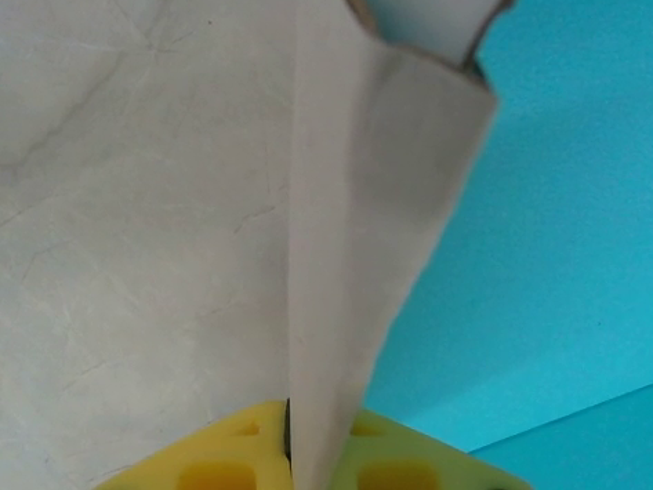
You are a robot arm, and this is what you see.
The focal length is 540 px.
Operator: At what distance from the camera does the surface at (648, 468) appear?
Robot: 169 mm
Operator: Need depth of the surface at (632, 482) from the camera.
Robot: 167 mm
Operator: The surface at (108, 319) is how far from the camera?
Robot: 175 mm
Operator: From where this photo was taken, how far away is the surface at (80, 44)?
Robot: 173 mm
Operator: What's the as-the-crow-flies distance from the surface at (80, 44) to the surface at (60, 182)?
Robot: 46 mm
